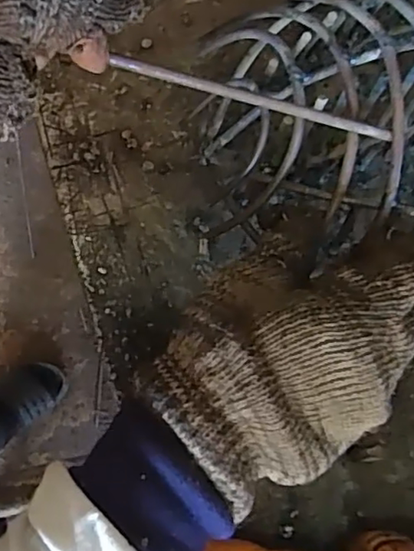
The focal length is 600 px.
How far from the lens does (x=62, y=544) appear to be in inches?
9.09

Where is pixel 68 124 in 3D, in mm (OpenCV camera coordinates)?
(-97, -106, 408)

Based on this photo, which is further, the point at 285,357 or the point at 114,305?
the point at 114,305

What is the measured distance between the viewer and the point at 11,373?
1.213 metres

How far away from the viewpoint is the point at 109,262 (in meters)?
0.384

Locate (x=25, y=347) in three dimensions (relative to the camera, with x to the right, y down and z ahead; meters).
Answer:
(-0.381, 0.150, 1.241)

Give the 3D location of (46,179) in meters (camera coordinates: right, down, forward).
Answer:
(-0.381, -0.228, 1.383)

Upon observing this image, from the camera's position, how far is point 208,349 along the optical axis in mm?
262

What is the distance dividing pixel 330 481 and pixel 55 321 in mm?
988

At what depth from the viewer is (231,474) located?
0.831 feet

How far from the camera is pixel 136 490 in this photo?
24.2 cm

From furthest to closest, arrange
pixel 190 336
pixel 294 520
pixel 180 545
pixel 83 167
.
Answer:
pixel 83 167, pixel 294 520, pixel 190 336, pixel 180 545

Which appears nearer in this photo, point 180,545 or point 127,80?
point 180,545

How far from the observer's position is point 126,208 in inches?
15.68

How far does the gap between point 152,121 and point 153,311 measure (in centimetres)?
14.0

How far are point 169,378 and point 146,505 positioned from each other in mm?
52

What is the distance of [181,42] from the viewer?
44.6 cm

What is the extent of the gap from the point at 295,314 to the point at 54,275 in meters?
1.110

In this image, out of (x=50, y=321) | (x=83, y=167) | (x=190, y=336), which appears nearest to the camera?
(x=190, y=336)

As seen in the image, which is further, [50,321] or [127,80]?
[50,321]

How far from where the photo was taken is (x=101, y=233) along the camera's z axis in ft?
1.277

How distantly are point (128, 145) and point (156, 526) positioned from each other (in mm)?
257
